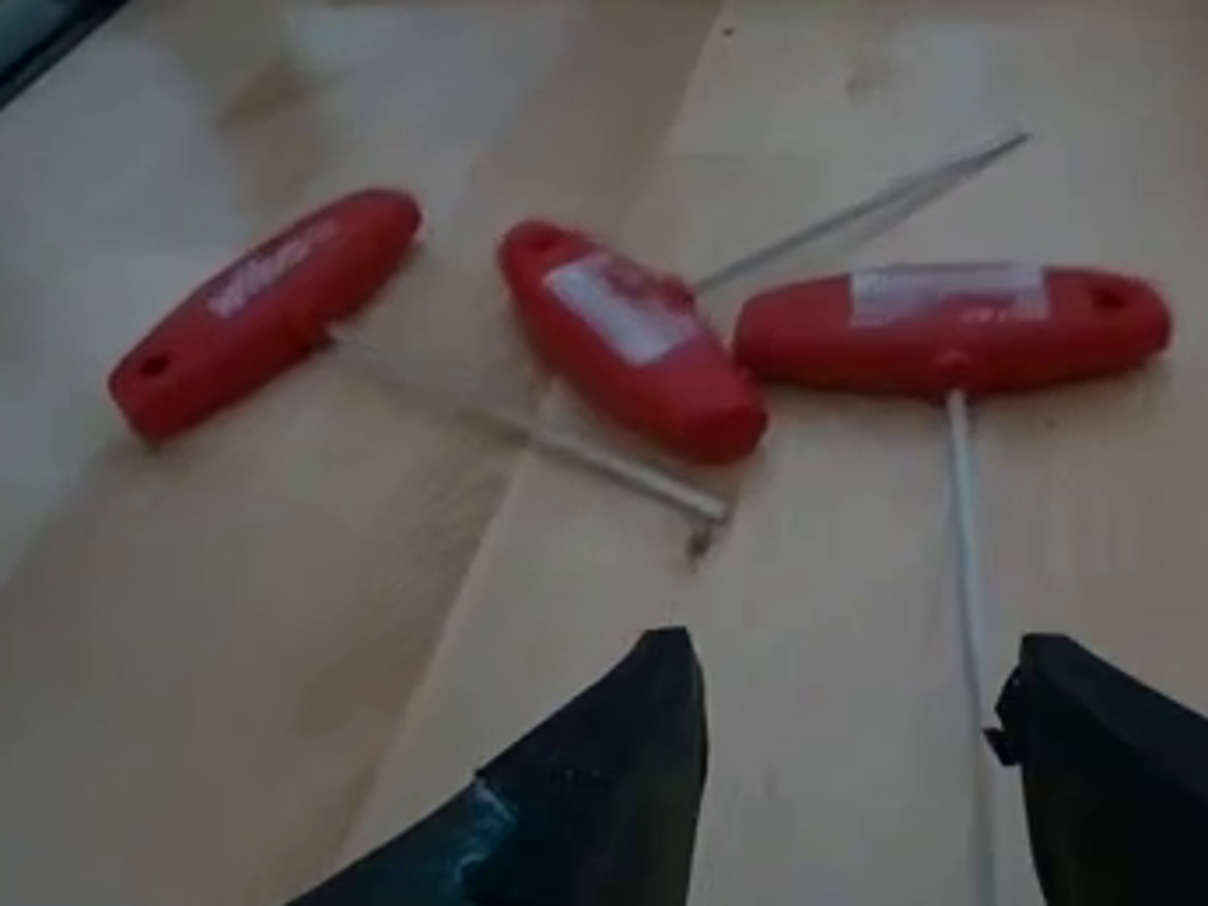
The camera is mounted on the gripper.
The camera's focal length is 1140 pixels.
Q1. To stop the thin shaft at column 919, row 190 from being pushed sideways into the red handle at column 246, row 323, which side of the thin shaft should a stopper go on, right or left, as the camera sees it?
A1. left

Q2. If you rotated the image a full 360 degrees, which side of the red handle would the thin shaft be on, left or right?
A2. right

